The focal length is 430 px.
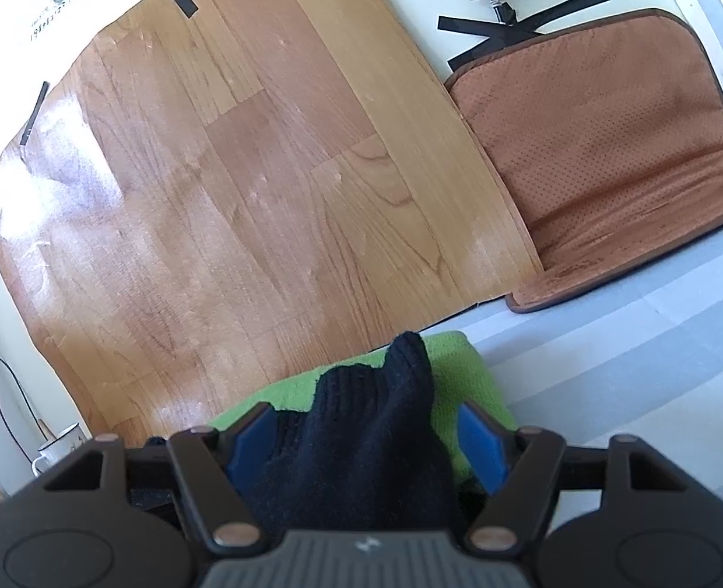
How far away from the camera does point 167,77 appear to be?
0.42m

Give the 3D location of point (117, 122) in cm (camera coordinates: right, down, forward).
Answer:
(-30.1, -21.6, 44.9)

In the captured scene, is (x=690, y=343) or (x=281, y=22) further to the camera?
(x=281, y=22)

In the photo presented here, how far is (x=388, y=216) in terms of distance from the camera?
442 mm

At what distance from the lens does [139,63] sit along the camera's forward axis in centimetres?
42.1

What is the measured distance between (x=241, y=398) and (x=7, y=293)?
51.6 centimetres

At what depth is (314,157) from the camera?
0.43 m

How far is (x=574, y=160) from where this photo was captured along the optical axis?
387 millimetres

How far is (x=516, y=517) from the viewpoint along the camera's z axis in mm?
60

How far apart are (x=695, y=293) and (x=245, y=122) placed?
0.45 meters

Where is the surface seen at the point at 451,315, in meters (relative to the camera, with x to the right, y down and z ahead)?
(0.097, 0.023, 0.464)

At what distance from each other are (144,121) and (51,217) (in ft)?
0.72

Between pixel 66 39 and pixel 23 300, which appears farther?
pixel 23 300

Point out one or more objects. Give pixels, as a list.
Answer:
- garment [368, 429]

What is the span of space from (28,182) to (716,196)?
882 mm

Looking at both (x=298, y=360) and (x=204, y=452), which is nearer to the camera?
(x=204, y=452)

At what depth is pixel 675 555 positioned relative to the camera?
0.04 metres

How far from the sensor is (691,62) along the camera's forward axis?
0.33m
